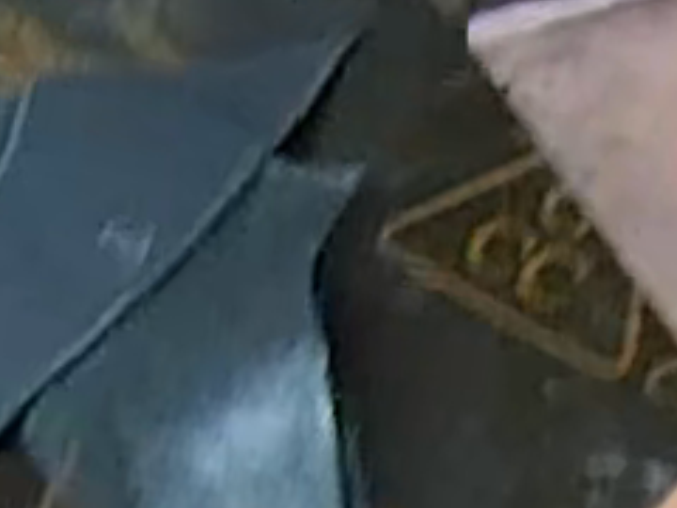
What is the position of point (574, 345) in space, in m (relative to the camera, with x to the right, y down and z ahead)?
(0.062, 0.024, 0.473)

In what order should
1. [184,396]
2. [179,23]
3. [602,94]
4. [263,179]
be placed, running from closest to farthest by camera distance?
[184,396] → [263,179] → [179,23] → [602,94]

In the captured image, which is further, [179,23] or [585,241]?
[179,23]

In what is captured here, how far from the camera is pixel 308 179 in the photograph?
47.3cm

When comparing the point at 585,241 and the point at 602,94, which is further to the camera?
the point at 602,94

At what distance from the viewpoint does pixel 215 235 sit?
468mm

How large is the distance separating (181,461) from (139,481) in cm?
1.1

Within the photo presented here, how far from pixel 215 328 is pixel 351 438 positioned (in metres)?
0.04

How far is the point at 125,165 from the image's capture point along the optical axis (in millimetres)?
493

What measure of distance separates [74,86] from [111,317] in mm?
94

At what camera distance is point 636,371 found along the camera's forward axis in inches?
18.41

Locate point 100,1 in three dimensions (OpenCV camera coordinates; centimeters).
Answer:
(-7.2, -7.7, 55.6)

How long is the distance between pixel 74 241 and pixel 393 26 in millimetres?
126

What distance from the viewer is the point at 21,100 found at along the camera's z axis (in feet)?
1.71

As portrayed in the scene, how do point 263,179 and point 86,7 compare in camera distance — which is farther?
point 86,7

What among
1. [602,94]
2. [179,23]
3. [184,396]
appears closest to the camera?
[184,396]

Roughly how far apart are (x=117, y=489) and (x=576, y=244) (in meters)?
0.14

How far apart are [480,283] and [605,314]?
0.03 m

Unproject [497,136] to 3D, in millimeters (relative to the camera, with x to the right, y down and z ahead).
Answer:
(45, -33, 514)

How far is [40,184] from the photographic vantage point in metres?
0.49

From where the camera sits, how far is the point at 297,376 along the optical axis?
1.385 ft

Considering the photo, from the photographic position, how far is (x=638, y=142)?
1454mm

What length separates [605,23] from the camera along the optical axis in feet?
5.17
